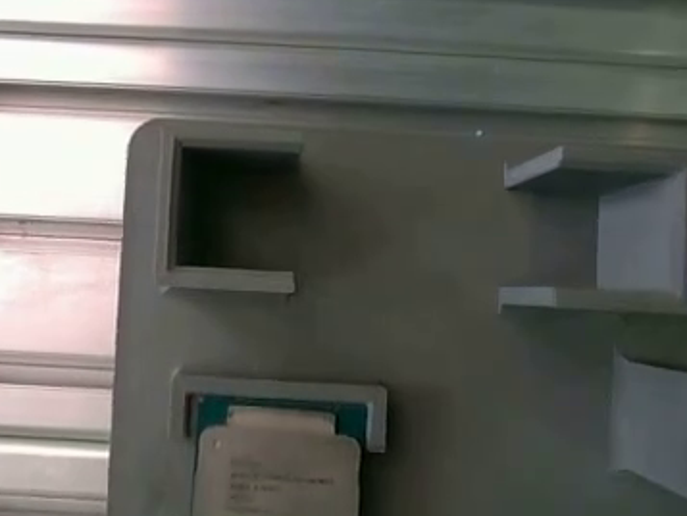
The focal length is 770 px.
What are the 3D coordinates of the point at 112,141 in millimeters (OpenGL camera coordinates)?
(-68, 34, -218)

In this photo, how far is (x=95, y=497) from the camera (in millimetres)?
215

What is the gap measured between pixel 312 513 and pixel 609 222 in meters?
0.114

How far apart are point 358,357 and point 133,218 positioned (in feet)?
0.246

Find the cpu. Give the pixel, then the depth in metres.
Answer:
(270,501), 0.199 metres

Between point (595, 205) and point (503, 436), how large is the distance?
0.071m

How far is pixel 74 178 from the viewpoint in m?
0.217

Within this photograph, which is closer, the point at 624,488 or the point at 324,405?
the point at 324,405

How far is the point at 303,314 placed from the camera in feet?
0.711

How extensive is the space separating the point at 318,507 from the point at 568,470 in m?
0.074

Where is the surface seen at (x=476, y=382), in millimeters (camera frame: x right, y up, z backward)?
(37, -35, -222)

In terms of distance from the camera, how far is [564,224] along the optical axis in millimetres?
227

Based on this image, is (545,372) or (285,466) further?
(545,372)

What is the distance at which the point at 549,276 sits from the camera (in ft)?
0.742

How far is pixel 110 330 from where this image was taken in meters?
0.217

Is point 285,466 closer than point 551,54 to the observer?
Yes

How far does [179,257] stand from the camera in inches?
7.16

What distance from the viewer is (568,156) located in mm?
187
